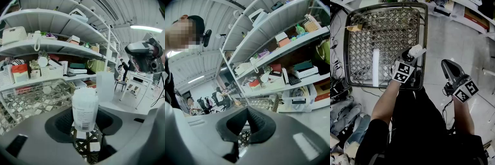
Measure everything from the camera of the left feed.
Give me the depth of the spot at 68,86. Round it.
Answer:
Around 0.29 meters
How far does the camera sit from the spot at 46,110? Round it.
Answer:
Around 0.14 meters
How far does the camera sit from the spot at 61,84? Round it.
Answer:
Around 0.30 meters
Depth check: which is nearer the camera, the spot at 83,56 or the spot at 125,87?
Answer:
The spot at 125,87
